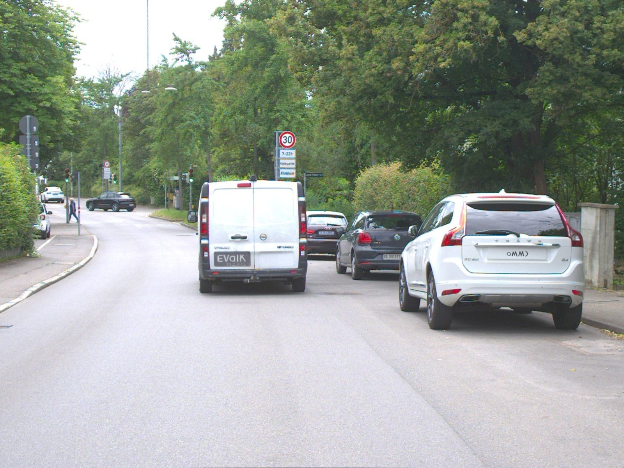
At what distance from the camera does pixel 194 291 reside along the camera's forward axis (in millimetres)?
23103

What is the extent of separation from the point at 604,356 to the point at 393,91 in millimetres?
15403

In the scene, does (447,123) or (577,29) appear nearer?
(577,29)

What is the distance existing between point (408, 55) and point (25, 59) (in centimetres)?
3482

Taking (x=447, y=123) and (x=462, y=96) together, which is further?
(x=447, y=123)

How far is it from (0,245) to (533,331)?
18.4 metres

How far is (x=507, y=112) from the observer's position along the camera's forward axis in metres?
27.5

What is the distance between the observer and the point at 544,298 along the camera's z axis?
15.7 m

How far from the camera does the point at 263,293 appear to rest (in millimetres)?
22709

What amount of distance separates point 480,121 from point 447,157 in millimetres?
4976

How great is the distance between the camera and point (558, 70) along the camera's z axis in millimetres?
25920

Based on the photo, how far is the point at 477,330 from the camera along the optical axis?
641 inches

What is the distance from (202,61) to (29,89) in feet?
48.7

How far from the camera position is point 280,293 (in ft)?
74.2

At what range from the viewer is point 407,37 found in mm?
26701

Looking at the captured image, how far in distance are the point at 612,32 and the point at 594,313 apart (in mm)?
8880

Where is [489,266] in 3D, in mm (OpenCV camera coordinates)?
(2075, 382, 15674)

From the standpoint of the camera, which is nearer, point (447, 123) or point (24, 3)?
point (447, 123)

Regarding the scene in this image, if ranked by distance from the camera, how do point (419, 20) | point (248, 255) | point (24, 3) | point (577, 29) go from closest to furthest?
1. point (248, 255)
2. point (577, 29)
3. point (419, 20)
4. point (24, 3)

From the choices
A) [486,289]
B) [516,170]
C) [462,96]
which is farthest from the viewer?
[516,170]

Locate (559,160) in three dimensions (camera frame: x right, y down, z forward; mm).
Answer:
(5455, -1603, 29525)

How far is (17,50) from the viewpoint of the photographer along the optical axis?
192 feet

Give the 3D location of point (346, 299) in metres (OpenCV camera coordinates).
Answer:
(0.55, 1.03, 21.19)
